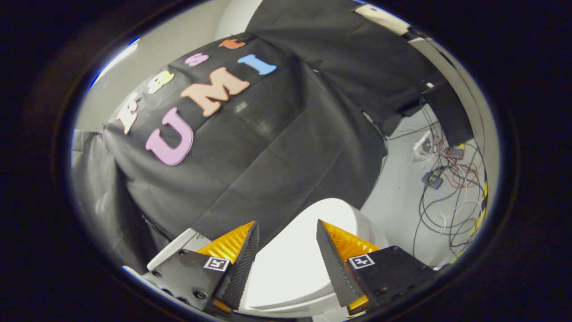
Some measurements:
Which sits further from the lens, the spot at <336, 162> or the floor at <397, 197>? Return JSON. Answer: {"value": "spot at <336, 162>"}
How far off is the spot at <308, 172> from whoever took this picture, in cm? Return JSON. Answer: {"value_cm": 78.0}
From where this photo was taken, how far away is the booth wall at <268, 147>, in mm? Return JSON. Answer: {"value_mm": 749}
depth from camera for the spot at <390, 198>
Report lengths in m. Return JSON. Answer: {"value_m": 0.622}
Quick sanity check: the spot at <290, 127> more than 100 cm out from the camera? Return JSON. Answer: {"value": false}
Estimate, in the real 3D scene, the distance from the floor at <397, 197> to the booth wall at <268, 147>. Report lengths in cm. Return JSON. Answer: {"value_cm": 74.1}
